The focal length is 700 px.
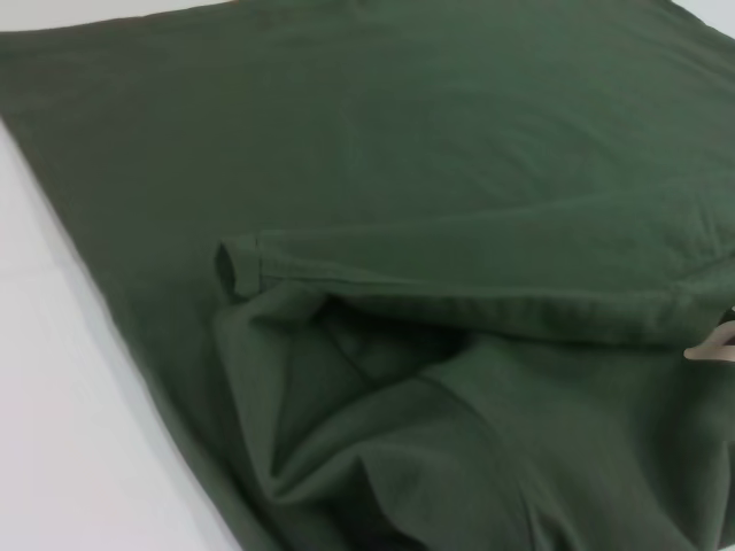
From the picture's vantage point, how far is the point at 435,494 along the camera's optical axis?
0.736 feet

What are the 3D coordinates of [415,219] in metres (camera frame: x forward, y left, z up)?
(0.324, -0.026, 0.028)

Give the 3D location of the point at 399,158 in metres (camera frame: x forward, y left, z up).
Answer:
(0.357, -0.020, 0.061)

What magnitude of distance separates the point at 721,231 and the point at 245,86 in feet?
0.846

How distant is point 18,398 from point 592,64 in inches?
15.61

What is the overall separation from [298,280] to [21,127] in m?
0.158

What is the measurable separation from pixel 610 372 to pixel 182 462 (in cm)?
17.1

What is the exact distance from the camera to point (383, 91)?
402 mm

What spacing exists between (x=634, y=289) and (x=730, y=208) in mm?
99

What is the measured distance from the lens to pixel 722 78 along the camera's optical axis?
479 millimetres

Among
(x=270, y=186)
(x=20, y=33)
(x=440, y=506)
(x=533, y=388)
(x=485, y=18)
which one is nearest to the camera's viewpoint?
(x=440, y=506)

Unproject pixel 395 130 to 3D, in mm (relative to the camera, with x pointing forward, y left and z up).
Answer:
(375, -19, 80)

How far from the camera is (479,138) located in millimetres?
382

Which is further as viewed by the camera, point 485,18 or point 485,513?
point 485,18

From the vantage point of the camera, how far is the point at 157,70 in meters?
0.381

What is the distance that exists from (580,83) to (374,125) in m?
0.154

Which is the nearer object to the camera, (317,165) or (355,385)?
(355,385)

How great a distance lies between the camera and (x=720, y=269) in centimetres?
33.1

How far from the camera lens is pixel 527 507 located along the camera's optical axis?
0.739 feet

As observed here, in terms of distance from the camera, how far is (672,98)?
1.470ft

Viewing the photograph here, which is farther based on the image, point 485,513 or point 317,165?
point 317,165

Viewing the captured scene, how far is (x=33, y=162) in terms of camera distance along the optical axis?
0.313 m

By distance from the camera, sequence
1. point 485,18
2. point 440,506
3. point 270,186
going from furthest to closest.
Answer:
point 485,18
point 270,186
point 440,506
